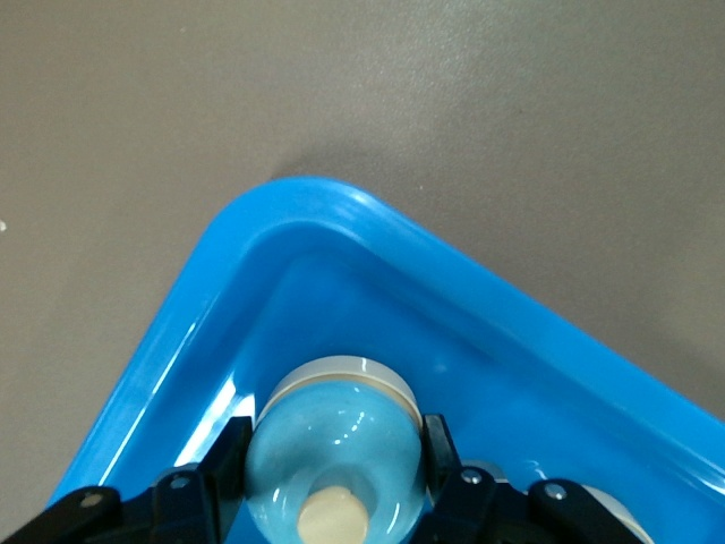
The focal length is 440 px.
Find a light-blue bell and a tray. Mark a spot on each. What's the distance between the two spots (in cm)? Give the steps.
Light-blue bell: at (340, 425), depth ≈ 12.7 cm
Tray: at (193, 329), depth ≈ 12.9 cm
Gap in the image plane ≈ 5.2 cm
Depth gap = 12.9 - 12.7 = 0.2 cm
Total distance = √(gap in the image plane² + depth gap²) = √(5.2² + 0.2²) = 5.2 cm
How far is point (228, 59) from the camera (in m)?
0.151
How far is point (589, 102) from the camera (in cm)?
15.1
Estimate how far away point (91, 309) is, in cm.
16.3
